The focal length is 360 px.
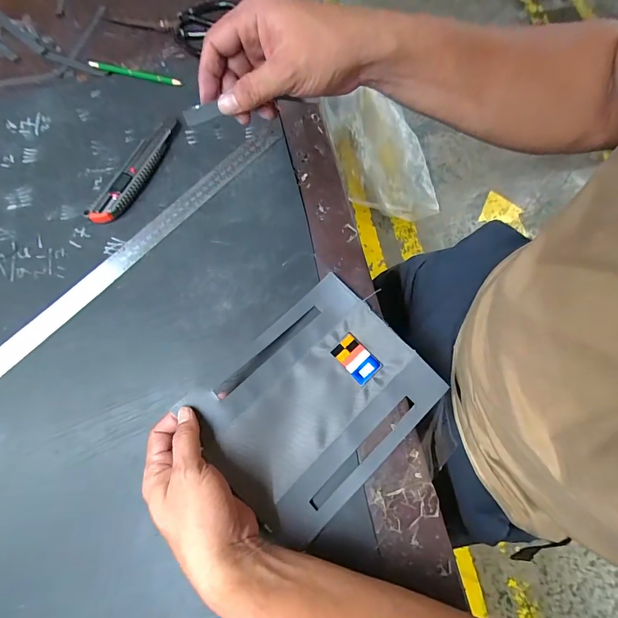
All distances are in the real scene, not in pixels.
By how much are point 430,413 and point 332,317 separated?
0.460 feet

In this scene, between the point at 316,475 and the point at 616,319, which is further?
the point at 316,475

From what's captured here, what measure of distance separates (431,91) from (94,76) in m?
0.483

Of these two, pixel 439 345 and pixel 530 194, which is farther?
pixel 530 194

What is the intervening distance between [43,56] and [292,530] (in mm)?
727

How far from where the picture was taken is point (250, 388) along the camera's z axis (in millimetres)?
351

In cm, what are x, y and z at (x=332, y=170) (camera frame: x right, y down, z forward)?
(2.9, -17.4, 44.9)

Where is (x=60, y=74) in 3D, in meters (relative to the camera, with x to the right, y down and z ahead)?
(-0.360, -0.340, 0.522)

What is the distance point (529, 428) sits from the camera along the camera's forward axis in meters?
0.282

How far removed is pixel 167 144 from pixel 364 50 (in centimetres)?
29.2

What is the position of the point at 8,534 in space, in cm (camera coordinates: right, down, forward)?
(-28.7, 21.6, 34.3)

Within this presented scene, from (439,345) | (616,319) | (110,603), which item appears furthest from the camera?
(439,345)

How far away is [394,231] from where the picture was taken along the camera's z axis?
4.247ft

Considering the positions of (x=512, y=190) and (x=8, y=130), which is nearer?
(x=8, y=130)

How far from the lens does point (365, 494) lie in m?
0.344

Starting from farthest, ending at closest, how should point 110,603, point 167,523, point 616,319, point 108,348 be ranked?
1. point 108,348
2. point 110,603
3. point 167,523
4. point 616,319

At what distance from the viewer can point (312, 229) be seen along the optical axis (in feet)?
1.396

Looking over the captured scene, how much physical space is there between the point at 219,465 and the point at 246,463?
25 millimetres

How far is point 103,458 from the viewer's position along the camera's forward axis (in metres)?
0.359

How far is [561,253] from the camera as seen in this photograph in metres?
0.295

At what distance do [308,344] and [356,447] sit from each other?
0.113 meters

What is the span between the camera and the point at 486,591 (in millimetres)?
972

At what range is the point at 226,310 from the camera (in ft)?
1.311
